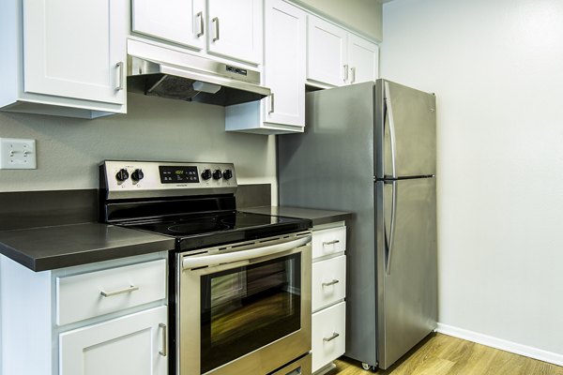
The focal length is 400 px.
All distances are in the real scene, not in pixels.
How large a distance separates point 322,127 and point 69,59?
141cm

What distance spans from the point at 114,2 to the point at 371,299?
1869mm

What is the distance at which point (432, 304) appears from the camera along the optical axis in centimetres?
267

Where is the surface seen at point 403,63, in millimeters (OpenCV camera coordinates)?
(899, -920, 2945)

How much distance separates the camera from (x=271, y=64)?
2.16 meters

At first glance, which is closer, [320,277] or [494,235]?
[320,277]

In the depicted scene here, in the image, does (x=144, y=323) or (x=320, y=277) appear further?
(x=320, y=277)

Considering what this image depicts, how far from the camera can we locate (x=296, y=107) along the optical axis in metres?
2.32

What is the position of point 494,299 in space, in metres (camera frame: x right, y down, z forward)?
(1.37, 0.72, 2.56)

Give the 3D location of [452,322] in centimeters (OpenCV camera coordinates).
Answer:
(118, 93, 273)

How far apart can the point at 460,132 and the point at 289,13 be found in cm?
138

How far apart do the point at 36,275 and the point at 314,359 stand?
1378 mm

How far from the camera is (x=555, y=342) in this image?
7.70 ft

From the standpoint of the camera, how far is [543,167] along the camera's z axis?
92.9 inches

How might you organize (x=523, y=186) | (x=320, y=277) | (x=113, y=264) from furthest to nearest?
(x=523, y=186) > (x=320, y=277) > (x=113, y=264)

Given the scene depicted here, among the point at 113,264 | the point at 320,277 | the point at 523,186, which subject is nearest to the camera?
the point at 113,264

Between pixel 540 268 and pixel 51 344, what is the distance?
2.54 m

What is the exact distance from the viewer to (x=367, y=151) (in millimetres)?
2186

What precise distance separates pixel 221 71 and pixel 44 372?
51.3 inches

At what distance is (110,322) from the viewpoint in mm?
1238

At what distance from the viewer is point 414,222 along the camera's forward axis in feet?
7.95

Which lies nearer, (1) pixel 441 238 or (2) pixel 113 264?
(2) pixel 113 264

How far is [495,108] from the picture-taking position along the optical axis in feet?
8.30
